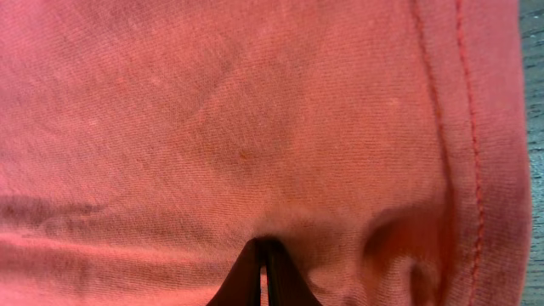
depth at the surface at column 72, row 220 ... 105mm.
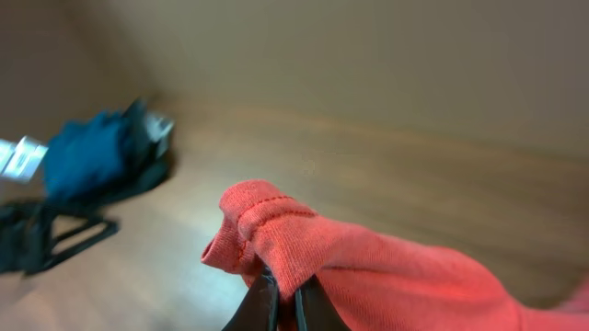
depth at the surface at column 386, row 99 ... 599mm.
